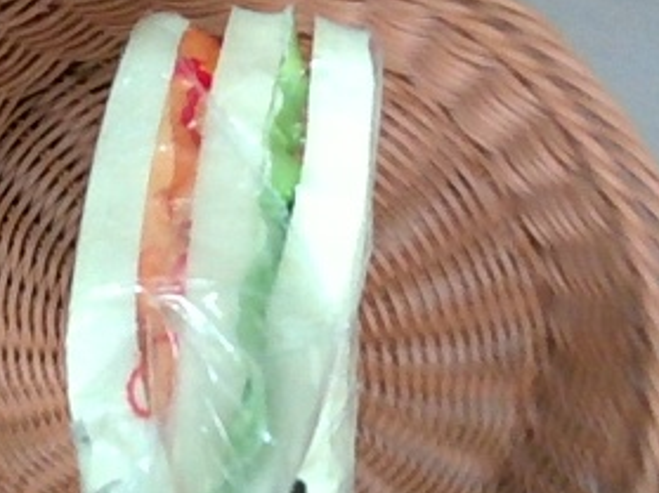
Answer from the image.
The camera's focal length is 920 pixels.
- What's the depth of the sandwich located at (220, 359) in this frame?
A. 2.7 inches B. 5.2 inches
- B.
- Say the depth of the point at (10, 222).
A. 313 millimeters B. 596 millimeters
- A.
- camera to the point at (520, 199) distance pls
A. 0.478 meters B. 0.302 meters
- B.
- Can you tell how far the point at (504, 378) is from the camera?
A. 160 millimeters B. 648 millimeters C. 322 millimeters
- C.
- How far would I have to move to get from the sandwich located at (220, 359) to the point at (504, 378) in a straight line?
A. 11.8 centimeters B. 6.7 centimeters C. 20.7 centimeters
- C.
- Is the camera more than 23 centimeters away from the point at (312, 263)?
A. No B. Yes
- A.
